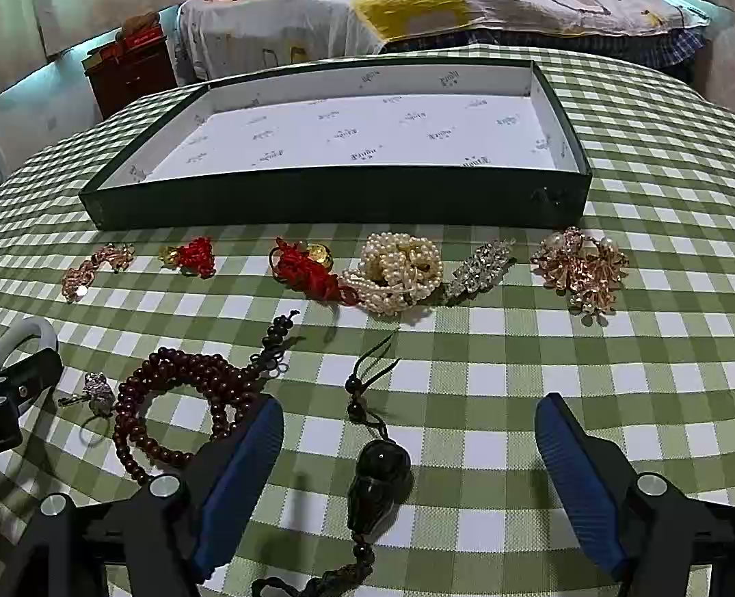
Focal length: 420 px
Next: the surface at 253,472 or the crystal clip at 478,266, which is closer to the camera?

the surface at 253,472

How far from the camera would you say the bed at 411,10 is?

57.5 cm

which of the dark green box at 341,202 and the gold-and-pearl brooch at 581,266 does the camera see from farther away

the dark green box

The dark pendant at 379,485 or the gold charm at 191,256: which one is farther away from the camera?

the gold charm

If you stretched a string from the gold charm at 191,256 straight to the crystal clip at 478,266, how long would it be?

15.0 cm

How far apart are the bed at 411,10 and the dark green box at 341,202 in real space, point to point?

55.7 cm

